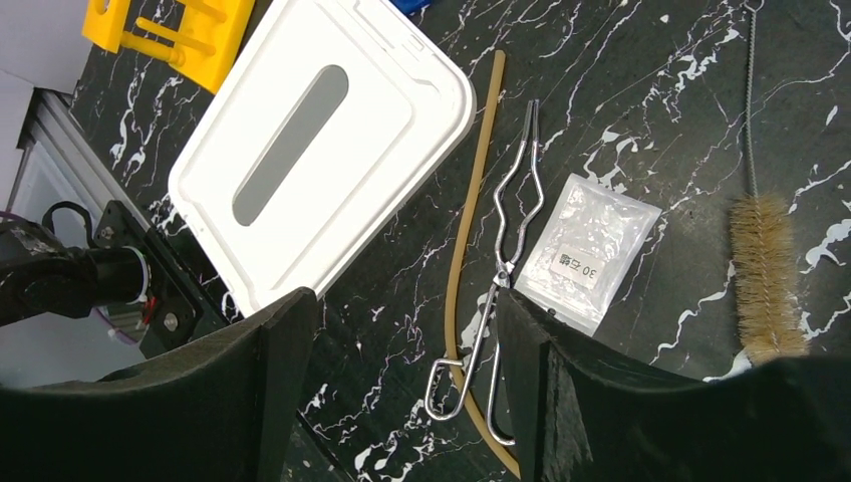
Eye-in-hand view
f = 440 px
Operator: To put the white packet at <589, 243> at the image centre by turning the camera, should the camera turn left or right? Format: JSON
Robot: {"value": "right"}
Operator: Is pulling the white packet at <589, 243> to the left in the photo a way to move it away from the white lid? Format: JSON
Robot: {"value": "no"}
